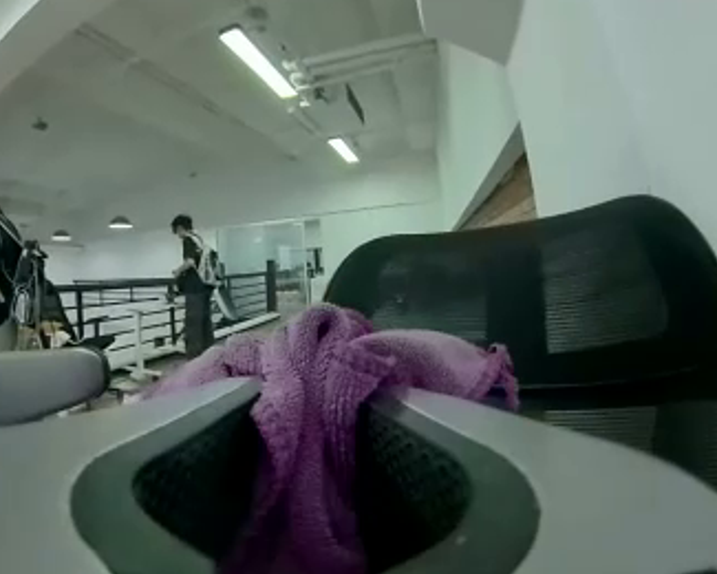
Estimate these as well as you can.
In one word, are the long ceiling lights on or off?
On
For this photo, is pixel (334, 221) or pixel (36, 20) closer to the camera?
pixel (36, 20)
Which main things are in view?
Purple cloth, gripper, black mesh chair, person, railing, ceiling lights
Which is nearest the camera out of the point near (585, 310) and the cloth near (316, 427)?
the cloth
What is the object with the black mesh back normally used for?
Sitting on
